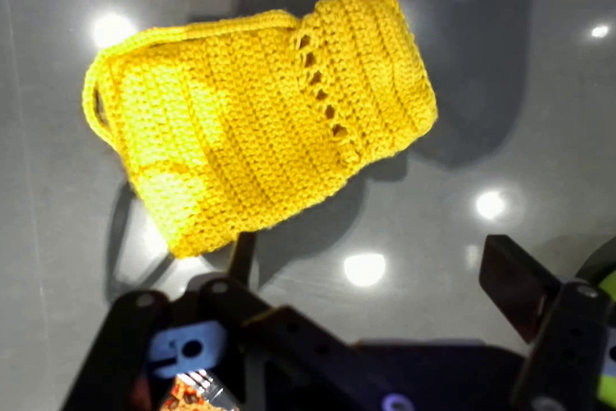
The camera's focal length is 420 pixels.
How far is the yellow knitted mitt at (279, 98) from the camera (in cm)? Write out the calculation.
Actual size ~ 26.2 cm
Endpoints: (123, 163), (414, 43)
Size in the image = sqrt((414 - 123)**2 + (163 - 43)**2) = 315 px
Distance = focal length * actual size / size in the image = 420 * 26.2 / 315 = 34.9 cm
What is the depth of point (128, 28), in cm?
34.7
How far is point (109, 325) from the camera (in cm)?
9.8
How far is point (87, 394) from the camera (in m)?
0.078
